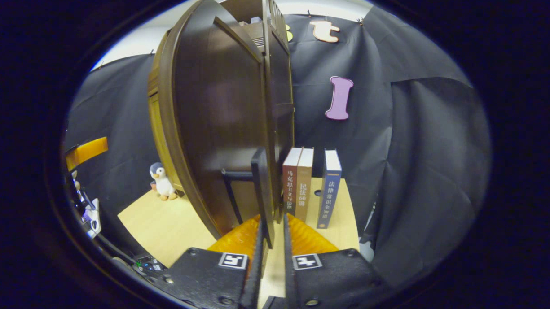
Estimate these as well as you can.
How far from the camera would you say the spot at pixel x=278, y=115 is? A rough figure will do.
355 mm

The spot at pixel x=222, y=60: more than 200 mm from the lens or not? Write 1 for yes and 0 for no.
0

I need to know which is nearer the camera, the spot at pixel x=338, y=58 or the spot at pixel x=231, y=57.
the spot at pixel x=231, y=57

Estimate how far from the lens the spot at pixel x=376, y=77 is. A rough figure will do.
569 mm

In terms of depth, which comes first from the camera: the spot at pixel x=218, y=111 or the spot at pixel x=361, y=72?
the spot at pixel x=218, y=111

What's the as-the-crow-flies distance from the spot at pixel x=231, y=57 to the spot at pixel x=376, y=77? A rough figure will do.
893 mm

